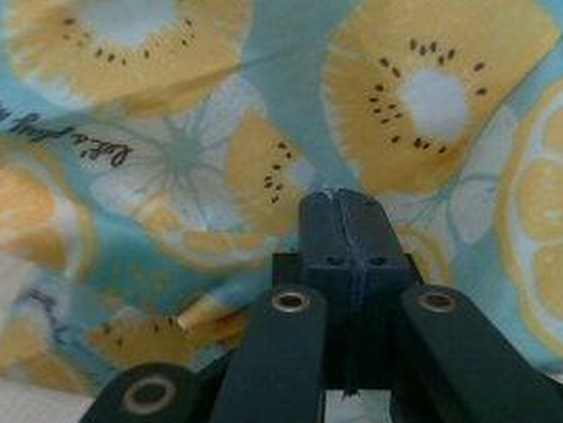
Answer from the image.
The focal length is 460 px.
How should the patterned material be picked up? Pinch a raised fold and lift gently.
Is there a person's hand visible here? No, there isn't.
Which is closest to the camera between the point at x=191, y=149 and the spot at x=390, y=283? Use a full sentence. Comparing how far the point at x=191, y=149 and the spot at x=390, y=283 are from the camera, the nearer is the spot at x=390, y=283.
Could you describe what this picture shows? A dark gripper with closed fingers reaches over a teal fabric-like sheet printed with yellow and orange fruit slices. The sheet has some black cursive lettering and a few folds. A pale surface shows at the lower left.
